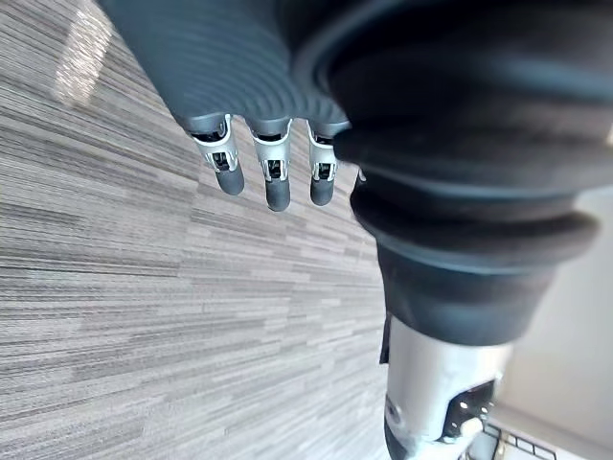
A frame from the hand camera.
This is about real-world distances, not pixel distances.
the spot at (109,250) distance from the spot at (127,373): 29.0 centimetres
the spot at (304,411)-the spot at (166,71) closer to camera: The spot at (166,71)
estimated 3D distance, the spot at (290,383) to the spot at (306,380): 10.8 centimetres
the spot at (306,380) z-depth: 122.8 centimetres
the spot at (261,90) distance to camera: 7.6 centimetres
